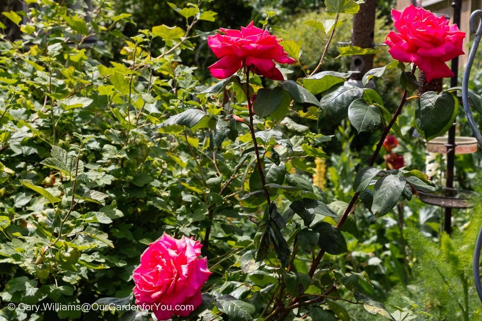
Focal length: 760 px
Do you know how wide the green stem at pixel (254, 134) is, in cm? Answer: 0.6
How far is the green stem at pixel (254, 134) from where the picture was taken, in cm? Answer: 117.3
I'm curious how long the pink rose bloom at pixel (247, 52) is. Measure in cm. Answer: 11.7
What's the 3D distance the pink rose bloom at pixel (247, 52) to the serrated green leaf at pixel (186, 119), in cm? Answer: 13.4
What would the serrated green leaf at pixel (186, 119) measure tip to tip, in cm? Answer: 7.4
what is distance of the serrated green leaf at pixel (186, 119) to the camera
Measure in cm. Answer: 108.6
